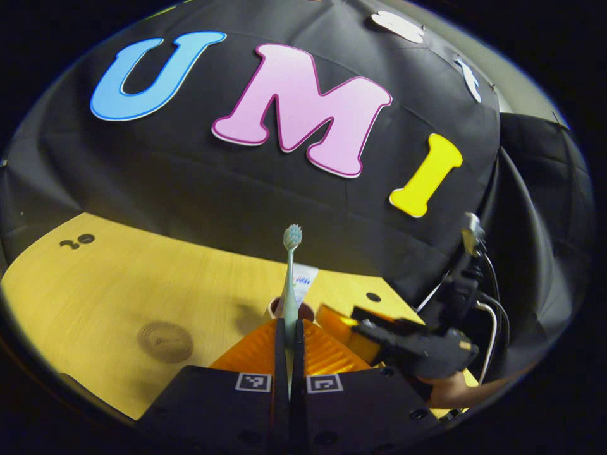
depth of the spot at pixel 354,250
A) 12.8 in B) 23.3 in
B

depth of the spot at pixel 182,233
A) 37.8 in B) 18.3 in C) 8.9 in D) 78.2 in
B

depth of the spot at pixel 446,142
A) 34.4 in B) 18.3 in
B

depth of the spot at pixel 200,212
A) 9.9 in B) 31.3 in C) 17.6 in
C

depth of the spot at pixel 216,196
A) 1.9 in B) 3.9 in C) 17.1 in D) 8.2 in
C

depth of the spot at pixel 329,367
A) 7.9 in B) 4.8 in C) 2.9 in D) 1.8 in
C

